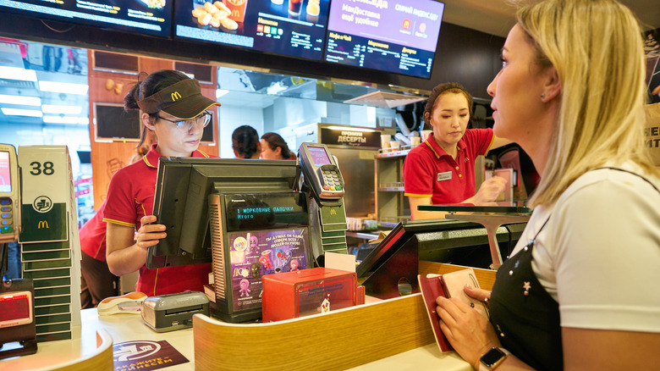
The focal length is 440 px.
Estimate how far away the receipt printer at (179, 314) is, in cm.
128.3
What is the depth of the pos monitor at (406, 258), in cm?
136.2
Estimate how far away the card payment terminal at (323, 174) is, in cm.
136.9
